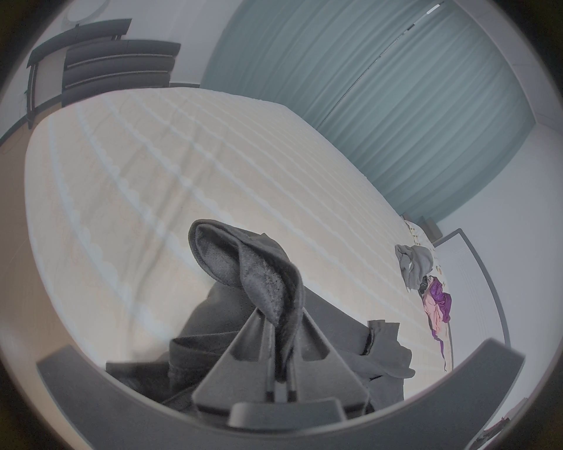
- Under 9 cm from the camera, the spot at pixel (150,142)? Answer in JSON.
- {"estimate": false}
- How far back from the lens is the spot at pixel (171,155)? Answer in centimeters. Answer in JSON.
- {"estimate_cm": 20.6}
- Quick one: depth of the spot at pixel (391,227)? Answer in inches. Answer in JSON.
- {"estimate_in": 28.8}
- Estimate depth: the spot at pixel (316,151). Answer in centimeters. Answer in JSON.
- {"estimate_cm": 66.7}
